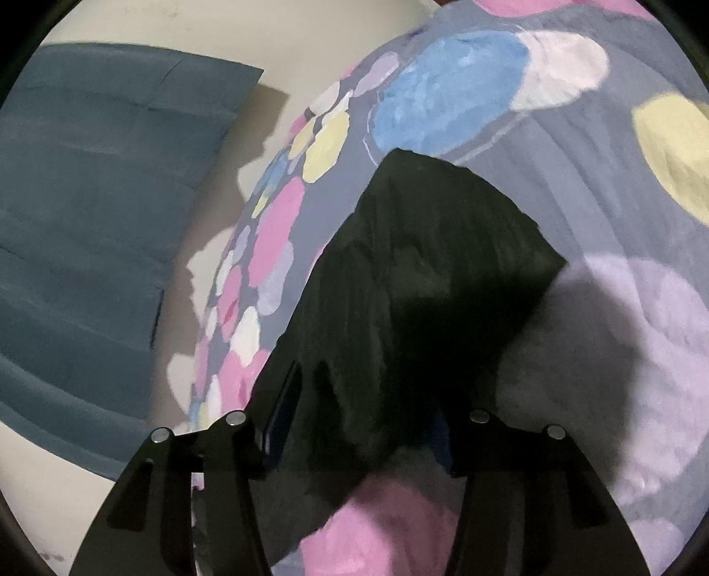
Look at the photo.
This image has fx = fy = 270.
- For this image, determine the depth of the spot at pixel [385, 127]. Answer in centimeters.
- Roughly 17.3 centimeters
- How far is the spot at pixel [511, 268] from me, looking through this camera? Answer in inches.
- Roughly 3.3 inches
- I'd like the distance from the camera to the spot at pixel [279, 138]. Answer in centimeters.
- Roughly 71.3 centimeters
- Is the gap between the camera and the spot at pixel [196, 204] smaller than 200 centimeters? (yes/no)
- Yes
